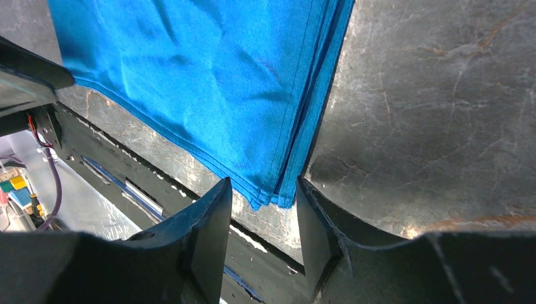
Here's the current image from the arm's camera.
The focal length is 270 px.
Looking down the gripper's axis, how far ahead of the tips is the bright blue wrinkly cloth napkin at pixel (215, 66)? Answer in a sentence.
Only counting the approach direction, the bright blue wrinkly cloth napkin at pixel (215, 66) is forward of the fingertip plane by 5.7 cm.
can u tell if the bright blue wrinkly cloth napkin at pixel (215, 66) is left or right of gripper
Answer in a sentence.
Measured against the claw, the bright blue wrinkly cloth napkin at pixel (215, 66) lies left.
